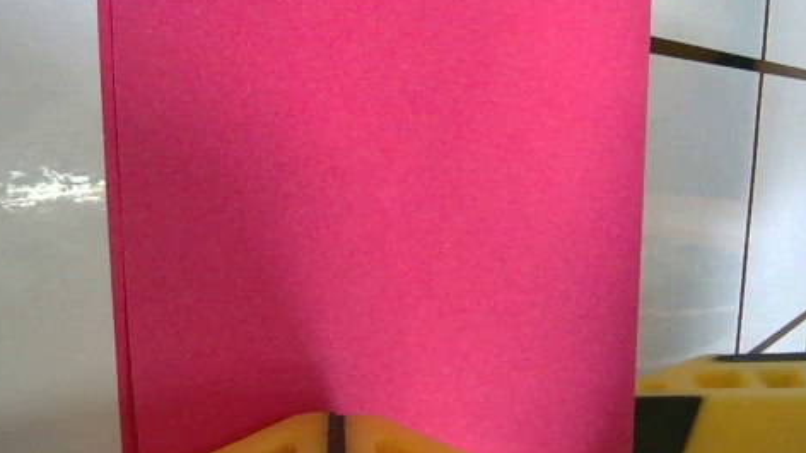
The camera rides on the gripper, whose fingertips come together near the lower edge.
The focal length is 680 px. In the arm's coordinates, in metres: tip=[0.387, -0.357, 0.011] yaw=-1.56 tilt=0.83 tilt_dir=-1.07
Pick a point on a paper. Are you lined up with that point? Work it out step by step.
Paper: at (381, 163)
Going straight down, the gripper lands at: (323, 440)
Gap right in the image ≈ 0.008 m
Gap up in the image ≈ 0.039 m
Image right, in the arm's axes = (cos(yaw), sin(yaw)) = (cos(-1.56), sin(-1.56)) = (0.011, -1.000)
Image up, in the arm's axes = (-sin(yaw), cos(yaw)) = (1.000, 0.011)
Move = gap right * image right + gap up * image up = 0.008 * (0.011, -1.000) + 0.039 * (1.000, 0.011) = (0.039, -0.008) m
Goal = tip + move = (0.387, -0.357) + (0.039, -0.008) = (0.426, -0.365) m
Distance to move = sqrt(0.039^2 + (-0.008)^2) = 0.040 m
Lined up (within 0.02 m)? 0.040 >= 0.02, so no
